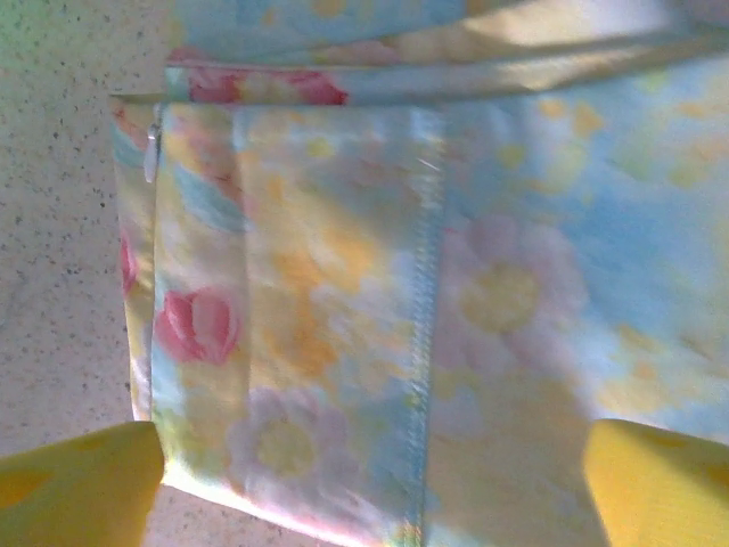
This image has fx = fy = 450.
Input: Check which of the spot at pixel (129, 76) and the spot at pixel (456, 514) is farther from the camera.
Output: the spot at pixel (129, 76)
Input: Estimate the real-world distance between the spot at pixel (129, 76) and the spot at pixel (456, 514).
Output: 21.1 centimetres
Input: Is distance camera to the spot at pixel (369, 320) smaller than 30 centimetres?
Output: yes
Input: Is the camera closer to the spot at pixel (59, 147) than to the spot at pixel (248, 84)?
Output: no
Input: Is distance camera to the spot at pixel (444, 315) smaller than 6.8 centimetres?
Output: no
